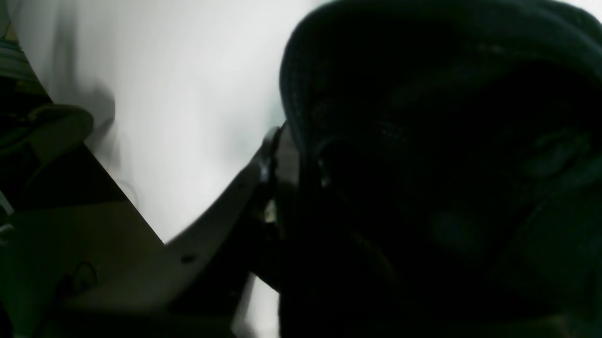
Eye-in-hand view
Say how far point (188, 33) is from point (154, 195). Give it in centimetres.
Roughly 14.7 centimetres.
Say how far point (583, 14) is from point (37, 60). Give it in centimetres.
Roughly 52.2 centimetres.
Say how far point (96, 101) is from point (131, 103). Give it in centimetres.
Roughly 6.2 centimetres.
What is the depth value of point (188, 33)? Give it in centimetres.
Roughly 21.6 centimetres.
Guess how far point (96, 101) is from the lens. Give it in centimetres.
Roughly 27.5 centimetres.
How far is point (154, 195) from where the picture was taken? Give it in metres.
Roughly 0.238 metres.
